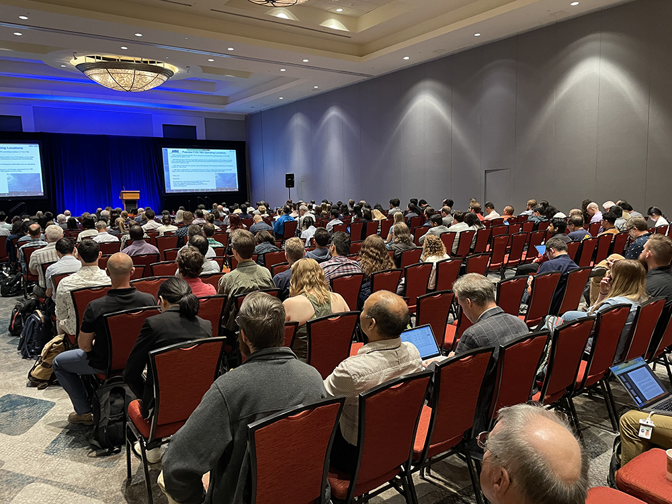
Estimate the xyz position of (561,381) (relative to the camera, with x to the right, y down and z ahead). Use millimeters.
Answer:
(1392, 799, 2984)

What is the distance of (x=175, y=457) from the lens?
5.74 feet

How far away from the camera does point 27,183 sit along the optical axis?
19328 millimetres

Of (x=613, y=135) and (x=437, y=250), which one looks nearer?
(x=437, y=250)

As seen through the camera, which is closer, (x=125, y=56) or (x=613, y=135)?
(x=613, y=135)

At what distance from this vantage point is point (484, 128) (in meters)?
14.2

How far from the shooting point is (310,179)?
21.4m

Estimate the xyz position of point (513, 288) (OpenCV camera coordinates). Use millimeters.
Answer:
(1606, 332, 4383)

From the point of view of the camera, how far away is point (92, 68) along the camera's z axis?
14.3 metres

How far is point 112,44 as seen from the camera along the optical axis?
1238cm

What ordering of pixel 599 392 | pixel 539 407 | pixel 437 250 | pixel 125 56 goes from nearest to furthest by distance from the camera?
pixel 539 407
pixel 599 392
pixel 437 250
pixel 125 56

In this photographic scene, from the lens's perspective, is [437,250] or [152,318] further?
[437,250]

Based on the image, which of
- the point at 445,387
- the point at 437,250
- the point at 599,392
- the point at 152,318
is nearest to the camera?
the point at 445,387

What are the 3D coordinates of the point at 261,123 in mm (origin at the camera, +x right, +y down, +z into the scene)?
(-3750, -6407, 24188)

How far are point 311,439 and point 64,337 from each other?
10.6 feet

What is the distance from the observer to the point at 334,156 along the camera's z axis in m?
20.0

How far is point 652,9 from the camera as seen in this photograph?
414 inches

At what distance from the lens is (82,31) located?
1130cm

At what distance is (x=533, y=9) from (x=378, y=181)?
27.0 feet

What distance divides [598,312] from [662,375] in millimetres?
1880

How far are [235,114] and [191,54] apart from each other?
37.3 feet

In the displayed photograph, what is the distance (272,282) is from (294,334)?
1.35 m

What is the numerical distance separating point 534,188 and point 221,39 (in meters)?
9.18
